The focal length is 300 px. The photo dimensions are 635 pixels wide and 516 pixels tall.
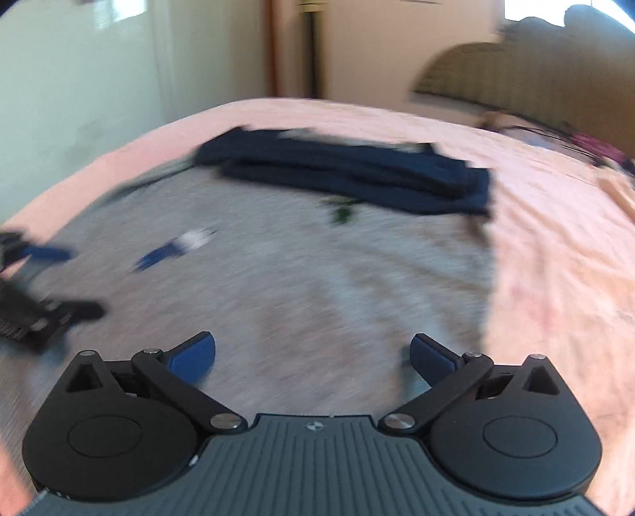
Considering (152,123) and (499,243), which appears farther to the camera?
(152,123)

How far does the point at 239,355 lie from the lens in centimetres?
13.9

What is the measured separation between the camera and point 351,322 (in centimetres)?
15.5

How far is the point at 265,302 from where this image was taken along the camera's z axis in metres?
0.163

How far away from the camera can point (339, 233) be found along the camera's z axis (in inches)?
8.73

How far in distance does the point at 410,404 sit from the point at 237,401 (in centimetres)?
8.8

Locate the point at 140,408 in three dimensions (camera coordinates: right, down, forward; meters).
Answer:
(-0.039, 0.032, 0.053)

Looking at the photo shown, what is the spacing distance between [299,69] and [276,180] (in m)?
1.159

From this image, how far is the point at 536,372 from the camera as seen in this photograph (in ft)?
0.221

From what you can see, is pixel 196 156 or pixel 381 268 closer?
pixel 381 268

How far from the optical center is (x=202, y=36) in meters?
0.870

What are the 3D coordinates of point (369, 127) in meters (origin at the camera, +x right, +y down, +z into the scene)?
(0.101, -0.258, 0.497)

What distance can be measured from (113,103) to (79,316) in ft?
2.807

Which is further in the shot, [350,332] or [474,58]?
[474,58]

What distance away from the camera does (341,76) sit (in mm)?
1253

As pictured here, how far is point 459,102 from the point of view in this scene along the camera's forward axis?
1.106 m

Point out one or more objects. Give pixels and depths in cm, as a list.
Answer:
- small grey sweater [302, 278]: 18.0 cm

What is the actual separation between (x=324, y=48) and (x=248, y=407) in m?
1.411
